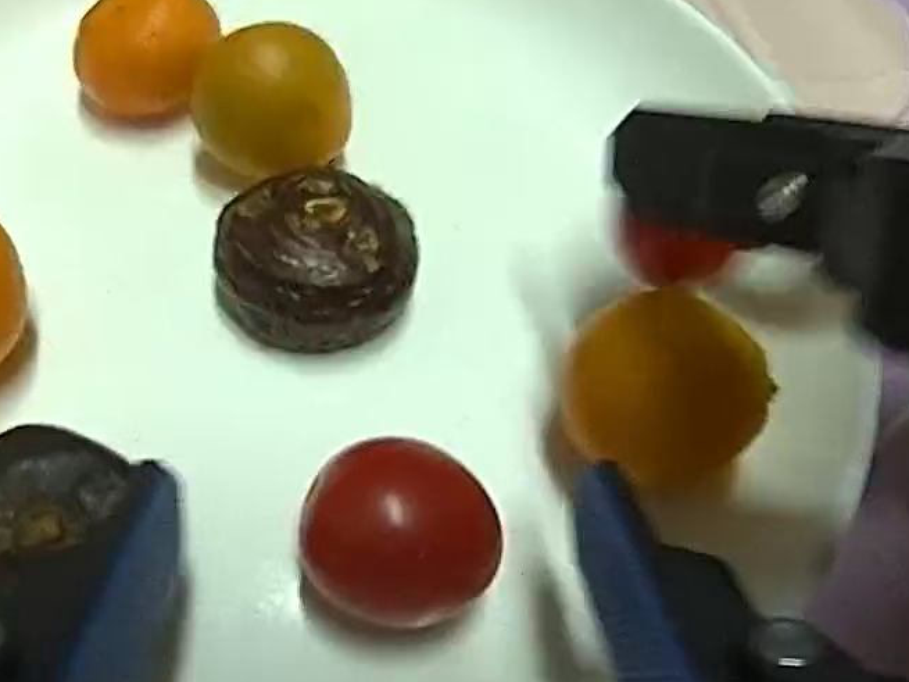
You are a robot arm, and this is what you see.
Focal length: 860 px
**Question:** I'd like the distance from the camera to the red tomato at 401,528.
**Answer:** 12.0 cm

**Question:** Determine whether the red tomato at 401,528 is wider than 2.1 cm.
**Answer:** Yes

